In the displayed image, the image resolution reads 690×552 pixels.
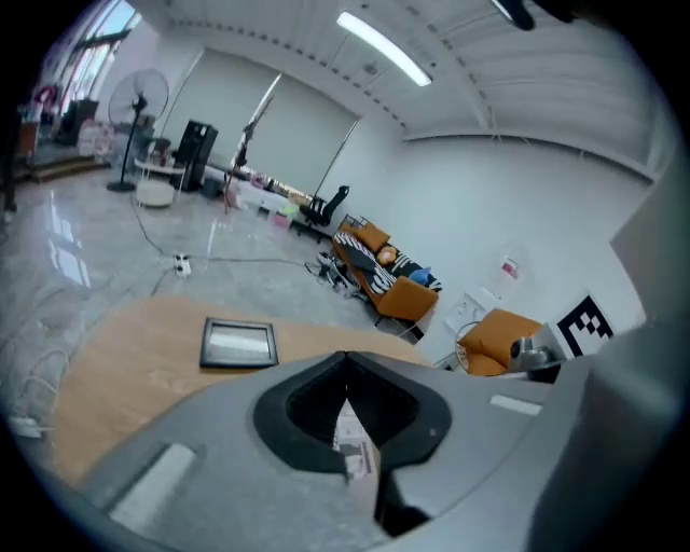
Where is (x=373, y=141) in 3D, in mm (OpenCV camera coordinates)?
(571, -2756, 2755)

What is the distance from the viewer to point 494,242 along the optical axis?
1.226 m

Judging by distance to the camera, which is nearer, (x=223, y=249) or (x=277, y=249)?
(x=223, y=249)

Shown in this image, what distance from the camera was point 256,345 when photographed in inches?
11.63

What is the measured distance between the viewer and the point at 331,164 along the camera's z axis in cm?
292.6

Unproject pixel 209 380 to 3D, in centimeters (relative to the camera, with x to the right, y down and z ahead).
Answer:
(-22.4, 17.1, 19.5)

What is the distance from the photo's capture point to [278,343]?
339 millimetres

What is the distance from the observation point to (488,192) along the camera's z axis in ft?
4.350

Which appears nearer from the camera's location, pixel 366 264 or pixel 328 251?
pixel 366 264

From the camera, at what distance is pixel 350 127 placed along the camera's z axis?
8.514 ft

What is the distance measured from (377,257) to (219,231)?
6.747 feet

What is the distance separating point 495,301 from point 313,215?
280.7cm

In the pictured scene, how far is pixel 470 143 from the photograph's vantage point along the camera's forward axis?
5.118ft

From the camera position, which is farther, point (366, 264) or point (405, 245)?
point (405, 245)

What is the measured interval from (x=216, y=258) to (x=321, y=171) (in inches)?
108.27

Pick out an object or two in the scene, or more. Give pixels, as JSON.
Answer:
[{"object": "book", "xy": [354, 439]}]

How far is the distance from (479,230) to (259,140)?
3.699 m

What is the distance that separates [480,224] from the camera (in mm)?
1377
